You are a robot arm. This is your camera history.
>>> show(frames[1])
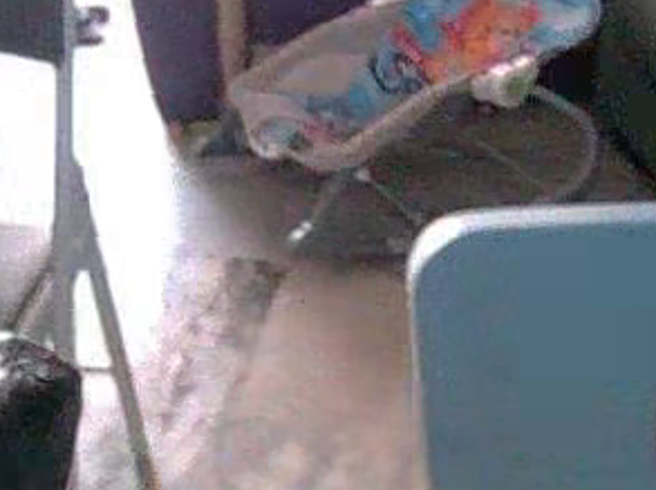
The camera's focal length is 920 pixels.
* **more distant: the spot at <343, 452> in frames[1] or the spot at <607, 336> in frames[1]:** The spot at <343, 452> in frames[1].
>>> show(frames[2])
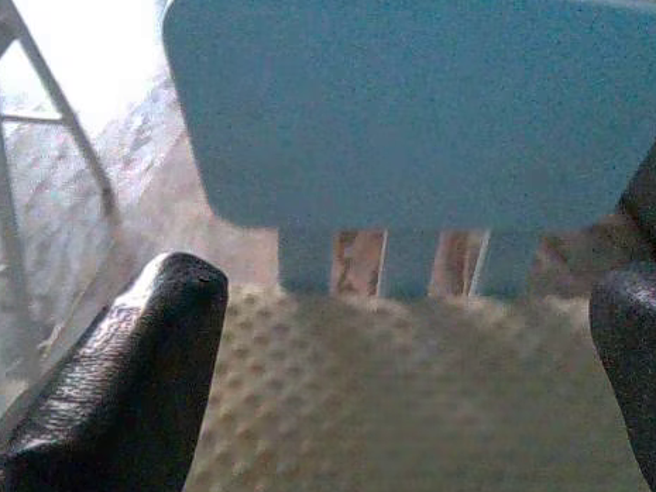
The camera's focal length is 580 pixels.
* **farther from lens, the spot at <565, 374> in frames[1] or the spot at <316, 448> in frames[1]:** The spot at <316, 448> in frames[1].
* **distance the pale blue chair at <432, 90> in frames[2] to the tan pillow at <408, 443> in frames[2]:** 24.2 cm.
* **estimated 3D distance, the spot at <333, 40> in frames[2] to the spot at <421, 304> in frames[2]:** 22.8 cm.
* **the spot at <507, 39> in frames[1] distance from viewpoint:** 165.5 cm.
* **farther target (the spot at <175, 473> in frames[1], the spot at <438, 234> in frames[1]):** The spot at <175, 473> in frames[1].
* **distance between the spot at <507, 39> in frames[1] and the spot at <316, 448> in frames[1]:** 85.1 cm.
